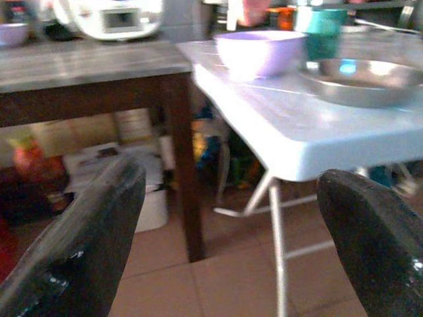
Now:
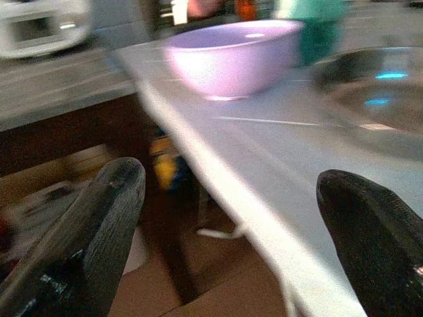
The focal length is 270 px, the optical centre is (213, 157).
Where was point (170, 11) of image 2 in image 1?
[225, 19]
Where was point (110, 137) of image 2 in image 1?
[166, 101]
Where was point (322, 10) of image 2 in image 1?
[323, 29]
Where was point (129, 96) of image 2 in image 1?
[186, 73]
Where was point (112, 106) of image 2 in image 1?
[173, 78]
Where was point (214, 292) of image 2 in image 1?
[218, 258]
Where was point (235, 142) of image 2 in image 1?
[249, 96]
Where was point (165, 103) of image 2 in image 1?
[211, 76]
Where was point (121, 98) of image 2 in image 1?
[180, 73]
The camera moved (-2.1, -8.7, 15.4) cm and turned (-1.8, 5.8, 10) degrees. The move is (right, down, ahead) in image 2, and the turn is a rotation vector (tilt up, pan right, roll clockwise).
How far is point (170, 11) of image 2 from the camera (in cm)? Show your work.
Match in image 1: (225, 19)
Lens distortion: small
Corrected for the turn = (225, 19) rotated by (1.8, -5.8, -10) degrees = (172, 10)
Parallax in x = 172 - 170 = 2 px, too small to triangulate
Depth by eye ≈ 72.3 cm
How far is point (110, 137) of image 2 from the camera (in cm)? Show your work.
Match in image 1: (166, 101)
Lens distortion: small
Corrected for the turn = (166, 101) rotated by (1.8, -5.8, -10) degrees = (127, 102)
Parallax in y = 102 - 137 = -35 px
Pixels from centre = 102 - 157 = -55 px
Depth = (focal length * move down - pixels from centre * move ahead) / parallax = (270 * (-8.7) - (-55) * 15.4) / (-35) = (-2349 - (-847)) / (-35) = -1502 / (-35) = 42.9 cm
